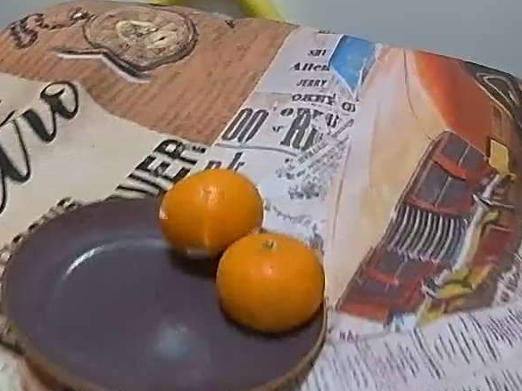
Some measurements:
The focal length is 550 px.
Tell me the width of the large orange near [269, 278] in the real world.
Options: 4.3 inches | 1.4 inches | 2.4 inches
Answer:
2.4 inches
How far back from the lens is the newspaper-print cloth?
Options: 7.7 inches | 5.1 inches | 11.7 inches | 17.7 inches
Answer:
17.7 inches
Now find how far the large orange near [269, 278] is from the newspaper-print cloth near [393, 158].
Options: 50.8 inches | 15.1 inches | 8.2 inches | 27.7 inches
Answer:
8.2 inches
